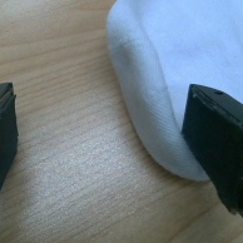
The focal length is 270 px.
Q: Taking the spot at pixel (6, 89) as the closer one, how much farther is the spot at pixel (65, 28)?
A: 4.2 centimetres
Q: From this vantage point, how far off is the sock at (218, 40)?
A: 11.9 centimetres
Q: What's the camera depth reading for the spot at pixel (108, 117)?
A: 11.2 centimetres
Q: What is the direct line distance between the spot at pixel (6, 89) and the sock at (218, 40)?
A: 8.8 centimetres
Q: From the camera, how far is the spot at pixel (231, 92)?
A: 11.3 centimetres
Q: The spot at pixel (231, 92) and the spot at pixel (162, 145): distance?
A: 4.1 centimetres
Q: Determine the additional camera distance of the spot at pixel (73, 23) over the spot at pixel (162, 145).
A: 3.6 centimetres
